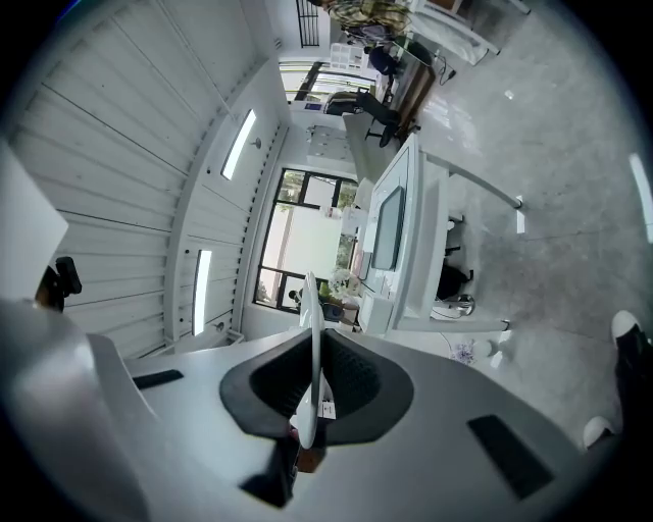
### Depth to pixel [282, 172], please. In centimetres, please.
Depth: 371.2 cm.

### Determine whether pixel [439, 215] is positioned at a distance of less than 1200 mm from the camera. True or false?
True

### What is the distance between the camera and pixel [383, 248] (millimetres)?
I'd estimate 667 mm.

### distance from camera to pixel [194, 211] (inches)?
Somewhere near 67.9 in.

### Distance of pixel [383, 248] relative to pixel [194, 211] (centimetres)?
Estimated: 241.1 cm.

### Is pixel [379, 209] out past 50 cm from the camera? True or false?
True

